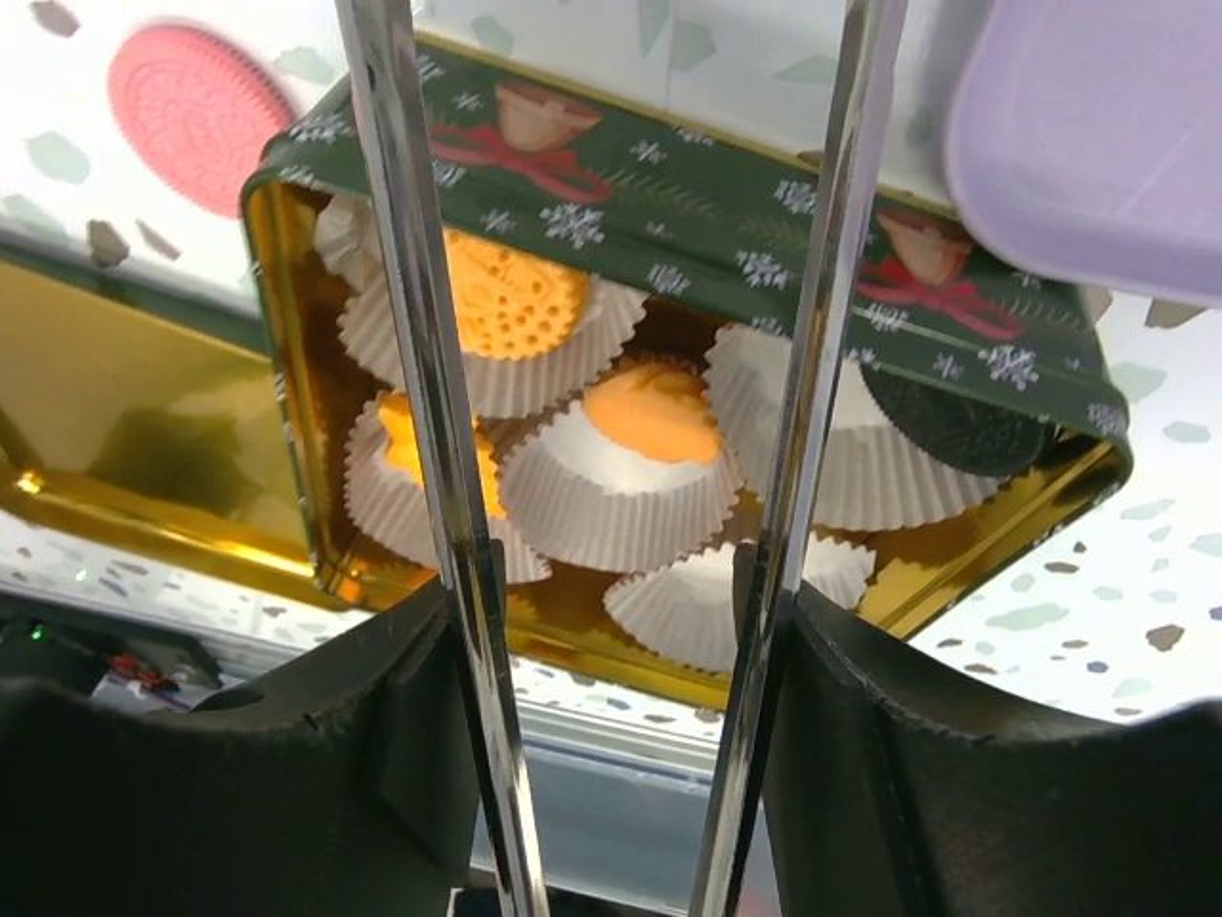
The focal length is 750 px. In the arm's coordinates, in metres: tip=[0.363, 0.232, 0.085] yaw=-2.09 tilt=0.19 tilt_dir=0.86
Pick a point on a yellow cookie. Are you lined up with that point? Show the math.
Yellow cookie: pixel (652, 409)
Spot straight below the gripper: (660, 386)
Offset right in the image ≈ -0.002 m
Offset up in the image ≈ -0.008 m
Image right, in the arm's axes = (cos(yaw), sin(yaw)) = (cos(-2.09), sin(-2.09)) = (-0.496, -0.868)
Image up, in the arm's axes = (-sin(yaw), cos(yaw)) = (0.868, -0.496)
Move = offset right × image right + offset up × image up = -0.002 × (-0.496, -0.868) + (-0.008) × (0.868, -0.496) = (-0.006, 0.006) m
Goal = tip + move = (0.363, 0.232) + (-0.006, 0.006) = (0.357, 0.238) m
Distance to move = √((-0.006)² + 0.006²) = 0.008 m
Lined up (within 0.02 m)? 0.008 < 0.02, so yes
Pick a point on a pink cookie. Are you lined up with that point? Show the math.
Pink cookie: pixel (197, 109)
Spot straight below the gripper: (660, 386)
Offset right in the image ≈ -0.114 m
Offset up in the image ≈ 0.050 m
Image right, in the arm's axes = (cos(yaw), sin(yaw)) = (cos(-2.09), sin(-2.09)) = (-0.496, -0.868)
Image up, in the arm's axes = (-sin(yaw), cos(yaw)) = (0.868, -0.496)
Move = offset right × image right + offset up × image up = -0.114 × (-0.496, -0.868) + 0.050 × (0.868, -0.496) = (0.100, 0.074) m
Goal = tip + move = (0.363, 0.232) + (0.100, 0.074) = (0.463, 0.306) m
Distance to move = √(0.100² + 0.074²) = 0.124 m
Lined up (within 0.02 m)? 0.124 ≥ 0.02, so no
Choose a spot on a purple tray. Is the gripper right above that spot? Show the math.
Purple tray: pixel (1083, 125)
Spot straight below the gripper: (660, 386)
Offset right in the image ≈ 0.076 m
Offset up in the image ≈ 0.062 m
Image right, in the arm's axes = (cos(yaw), sin(yaw)) = (cos(-2.09), sin(-2.09)) = (-0.496, -0.868)
Image up, in the arm's axes = (-sin(yaw), cos(yaw)) = (0.868, -0.496)
Move = offset right × image right + offset up × image up = 0.076 × (-0.496, -0.868) + 0.062 × (0.868, -0.496) = (0.016, -0.097) m
Goal = tip + move = (0.363, 0.232) + (0.016, -0.097) = (0.379, 0.135) m
Distance to move = √(0.016² + (-0.097)²) = 0.098 m
Lined up (within 0.02 m)? 0.098 ≥ 0.02, so no
